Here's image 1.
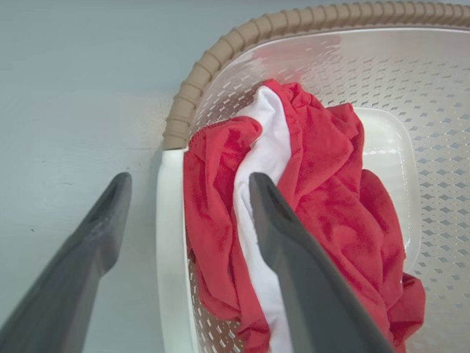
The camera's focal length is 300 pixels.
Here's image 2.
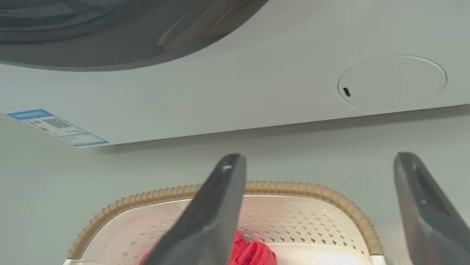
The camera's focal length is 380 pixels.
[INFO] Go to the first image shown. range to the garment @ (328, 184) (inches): 8.2
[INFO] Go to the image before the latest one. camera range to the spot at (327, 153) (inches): 8.2
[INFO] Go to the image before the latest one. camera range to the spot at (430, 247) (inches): 11.3
